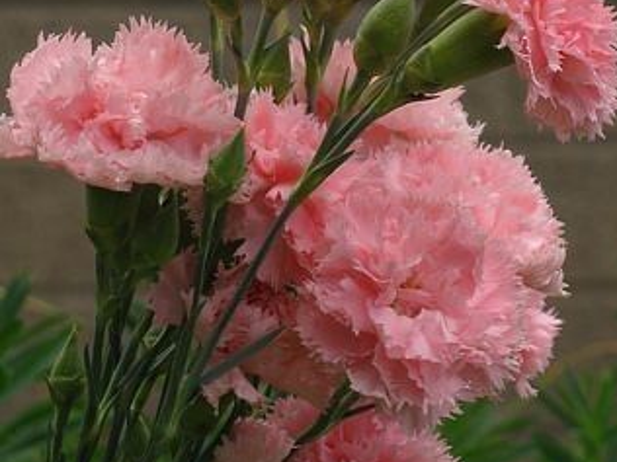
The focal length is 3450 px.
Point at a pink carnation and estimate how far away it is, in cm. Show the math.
Location: (430, 277)
Edges: (397, 412), (467, 137)
Apparent size = sqrt((467 - 397)**2 + (412 - 137)**2) = 284 px
True size ~ 6.2 cm
Distance from the camera = focal length * true size / apparent size = 3450 * 6.2 / 284 = 75.3 cm
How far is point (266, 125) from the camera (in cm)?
77.2
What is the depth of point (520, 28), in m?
0.752
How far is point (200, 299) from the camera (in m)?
0.773
